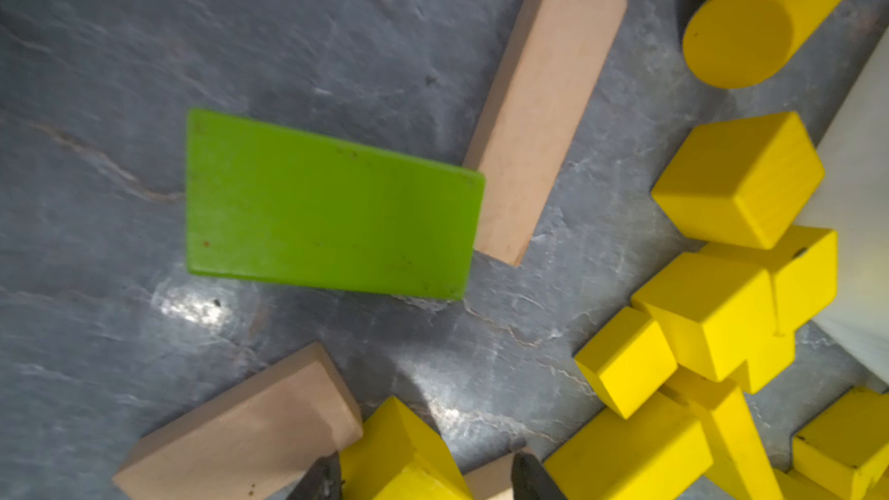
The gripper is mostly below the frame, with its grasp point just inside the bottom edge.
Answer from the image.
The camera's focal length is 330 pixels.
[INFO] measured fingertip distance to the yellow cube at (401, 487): 0.007 m
